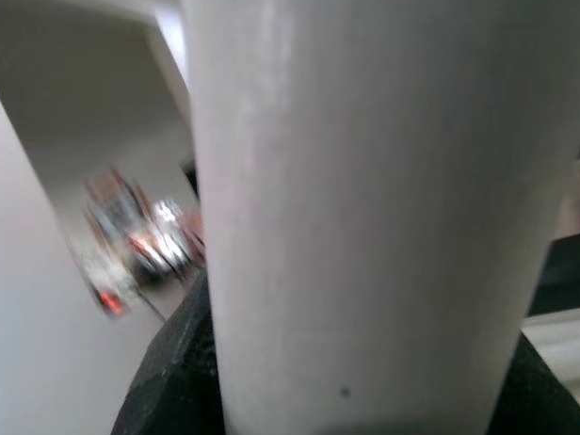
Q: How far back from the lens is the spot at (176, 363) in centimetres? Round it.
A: 6
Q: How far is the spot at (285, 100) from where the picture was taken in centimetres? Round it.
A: 5
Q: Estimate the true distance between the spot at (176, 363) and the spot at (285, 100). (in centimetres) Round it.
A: 4
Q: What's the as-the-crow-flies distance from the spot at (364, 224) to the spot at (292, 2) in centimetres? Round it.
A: 3
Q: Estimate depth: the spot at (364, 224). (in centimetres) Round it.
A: 5
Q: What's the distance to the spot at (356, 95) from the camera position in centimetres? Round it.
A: 5
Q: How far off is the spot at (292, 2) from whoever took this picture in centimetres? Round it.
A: 5
